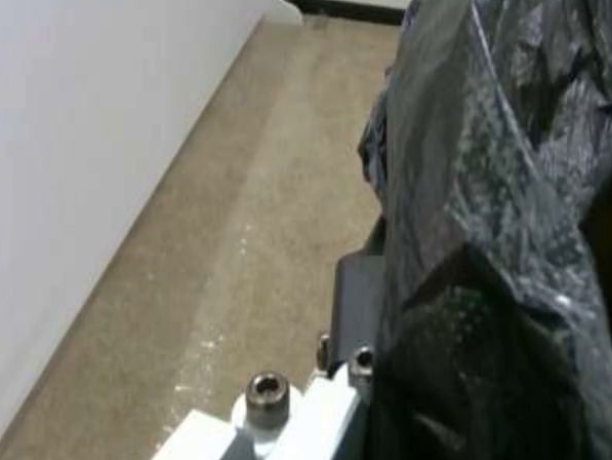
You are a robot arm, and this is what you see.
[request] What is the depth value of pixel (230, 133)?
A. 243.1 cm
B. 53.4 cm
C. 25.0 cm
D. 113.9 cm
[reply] D
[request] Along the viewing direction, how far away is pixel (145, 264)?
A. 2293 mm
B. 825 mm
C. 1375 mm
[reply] B
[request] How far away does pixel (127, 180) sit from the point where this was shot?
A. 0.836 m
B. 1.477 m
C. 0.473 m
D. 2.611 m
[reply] A
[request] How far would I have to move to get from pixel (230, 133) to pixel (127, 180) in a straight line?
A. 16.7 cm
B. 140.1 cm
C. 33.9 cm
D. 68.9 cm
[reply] C
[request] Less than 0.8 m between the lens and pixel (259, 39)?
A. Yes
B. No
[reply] B
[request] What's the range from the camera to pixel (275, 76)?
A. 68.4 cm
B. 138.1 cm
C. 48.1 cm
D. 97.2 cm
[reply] B
